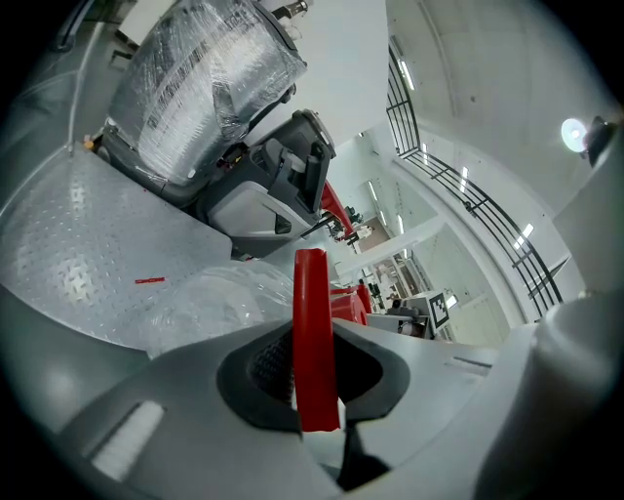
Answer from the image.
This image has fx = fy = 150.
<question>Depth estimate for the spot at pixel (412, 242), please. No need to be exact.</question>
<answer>approximately 244 cm</answer>
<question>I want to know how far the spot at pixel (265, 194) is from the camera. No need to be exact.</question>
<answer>approximately 68 cm</answer>
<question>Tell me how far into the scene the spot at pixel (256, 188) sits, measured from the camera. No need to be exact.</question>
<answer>approximately 66 cm</answer>
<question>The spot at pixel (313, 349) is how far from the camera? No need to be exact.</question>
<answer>approximately 7 cm</answer>
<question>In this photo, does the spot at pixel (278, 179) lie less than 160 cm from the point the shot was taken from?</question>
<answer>yep</answer>
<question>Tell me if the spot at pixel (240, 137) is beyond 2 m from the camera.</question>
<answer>nope</answer>
